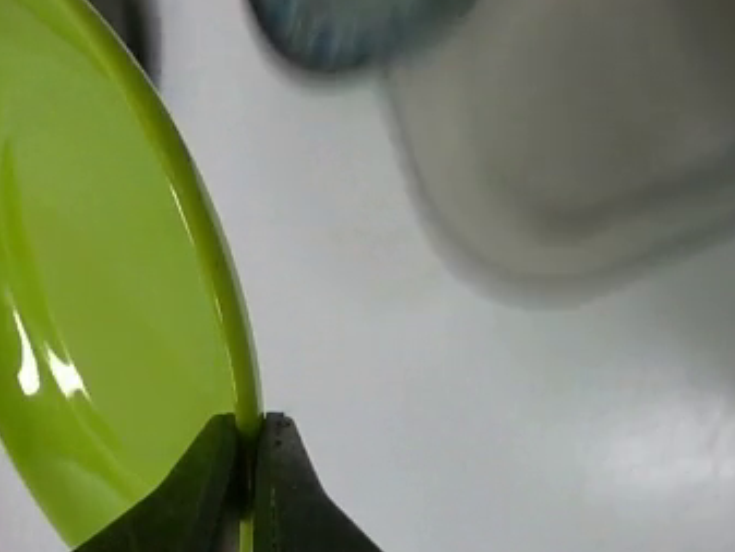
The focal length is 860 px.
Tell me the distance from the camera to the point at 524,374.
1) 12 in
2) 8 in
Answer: 1
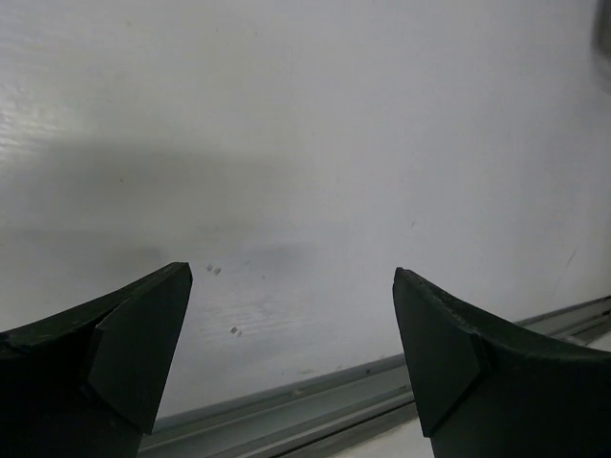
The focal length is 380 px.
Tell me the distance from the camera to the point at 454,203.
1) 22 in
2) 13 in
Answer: 2
